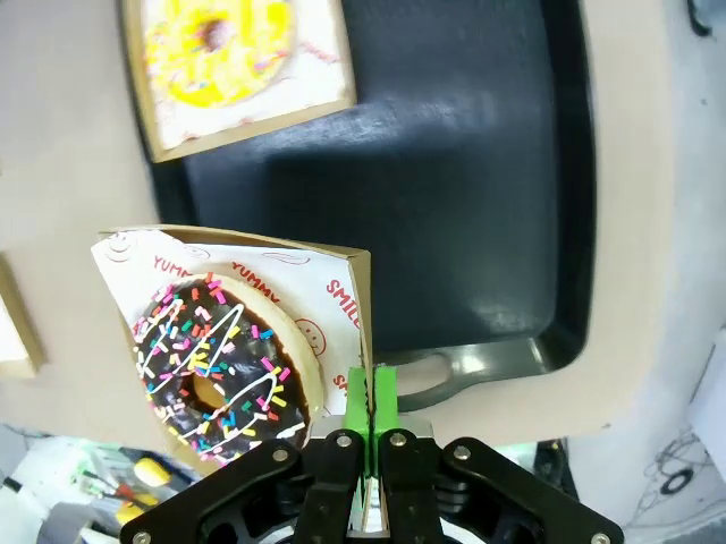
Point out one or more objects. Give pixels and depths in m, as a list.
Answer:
- box (340,283): 0.142 m
- yellow donut (228,44): 0.196 m

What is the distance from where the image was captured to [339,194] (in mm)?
265

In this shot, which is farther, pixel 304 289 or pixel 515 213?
pixel 515 213

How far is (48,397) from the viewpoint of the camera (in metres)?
0.41

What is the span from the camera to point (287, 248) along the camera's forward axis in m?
0.14

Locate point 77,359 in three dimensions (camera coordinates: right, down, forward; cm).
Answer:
(-31.6, 8.6, 37.1)

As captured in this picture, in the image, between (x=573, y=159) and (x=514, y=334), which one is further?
(x=514, y=334)

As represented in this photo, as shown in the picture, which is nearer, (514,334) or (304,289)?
(304,289)

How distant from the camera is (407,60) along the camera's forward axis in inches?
8.83

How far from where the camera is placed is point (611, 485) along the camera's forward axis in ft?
5.34

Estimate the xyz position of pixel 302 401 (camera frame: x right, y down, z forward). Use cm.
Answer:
(-2.3, 4.4, 14.7)

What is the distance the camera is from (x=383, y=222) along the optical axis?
270 millimetres

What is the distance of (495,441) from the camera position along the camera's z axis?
356mm

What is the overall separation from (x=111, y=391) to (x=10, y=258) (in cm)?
18.8

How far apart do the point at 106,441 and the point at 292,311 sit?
0.46m

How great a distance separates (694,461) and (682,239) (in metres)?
1.39

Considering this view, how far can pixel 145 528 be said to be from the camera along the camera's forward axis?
0.07 metres

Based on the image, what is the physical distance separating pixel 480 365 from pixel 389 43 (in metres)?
0.23
